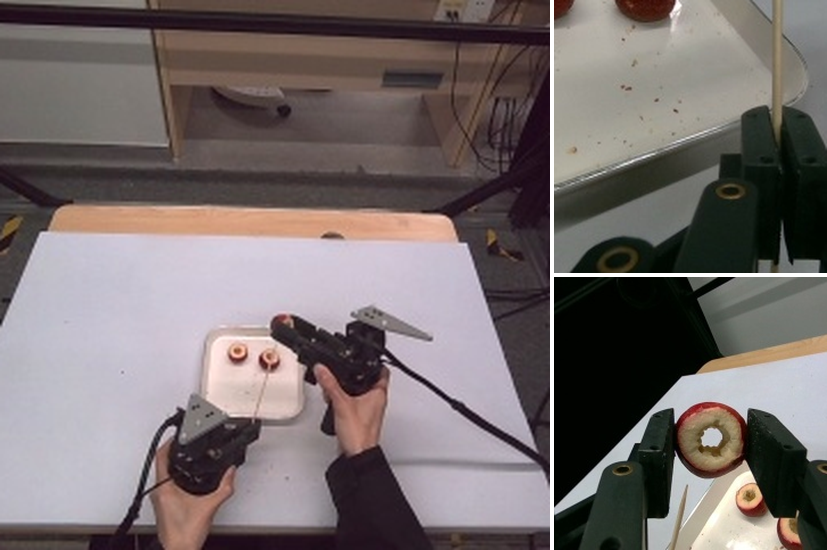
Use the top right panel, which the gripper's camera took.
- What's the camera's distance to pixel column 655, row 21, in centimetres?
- 18.7 centimetres
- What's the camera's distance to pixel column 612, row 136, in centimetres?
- 14.2 centimetres
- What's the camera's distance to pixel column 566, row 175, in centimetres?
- 13.0 centimetres
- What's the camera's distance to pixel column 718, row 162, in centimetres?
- 14.6 centimetres
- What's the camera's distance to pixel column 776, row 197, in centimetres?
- 7.5 centimetres
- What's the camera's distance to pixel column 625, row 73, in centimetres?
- 16.2 centimetres
